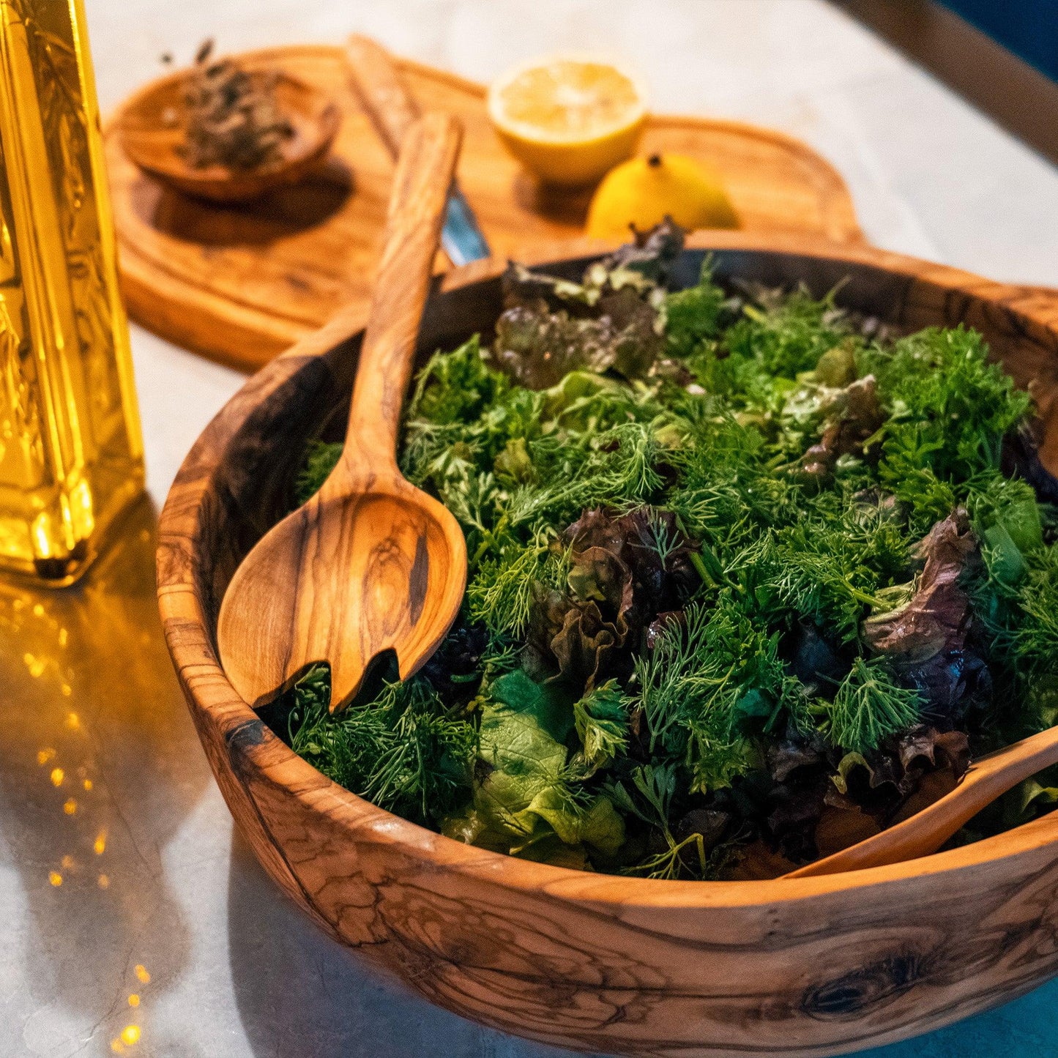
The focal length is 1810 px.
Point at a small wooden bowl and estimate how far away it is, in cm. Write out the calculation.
Location: (222, 181)
Endpoints: (121, 139), (337, 135)
Apparent size = √((337 - 121)² + (139 - 135)²) = 216 px
True size ≈ 10.5 cm
Depth = focal length · true size / apparent size = 1810 · 10.5 / 216 = 88.0 cm
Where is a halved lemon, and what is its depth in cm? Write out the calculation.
Location: (568, 118)
Endpoints: (490, 109), (642, 124)
Apparent size = √((642 - 490)² + (124 - 109)²) = 153 px
True size ≈ 7.5 cm
Depth = focal length · true size / apparent size = 1810 · 7.5 / 153 = 88.7 cm
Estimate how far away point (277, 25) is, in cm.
110.9
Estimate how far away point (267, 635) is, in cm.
58.9
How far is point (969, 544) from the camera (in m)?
0.577
